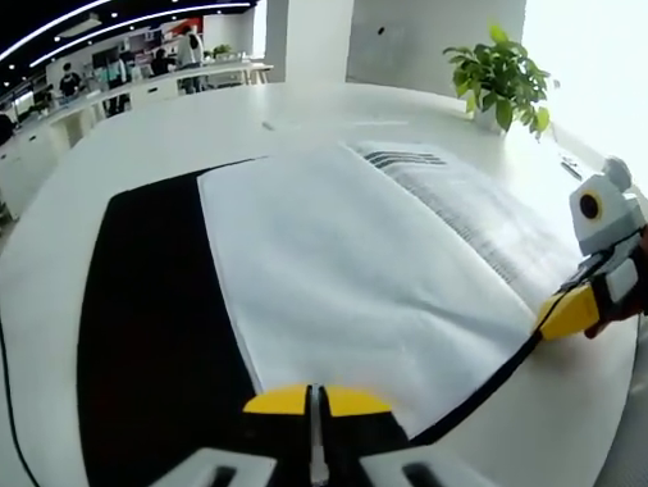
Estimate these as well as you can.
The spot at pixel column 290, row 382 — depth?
About 0.120 m.
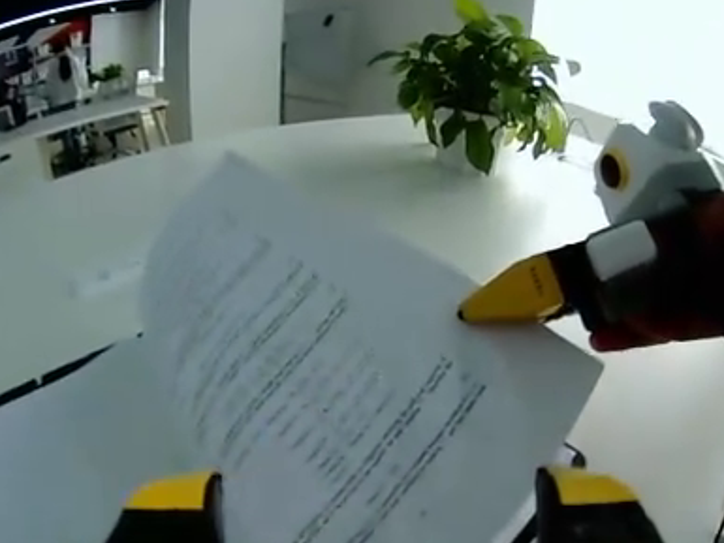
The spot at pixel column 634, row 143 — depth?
About 0.187 m.
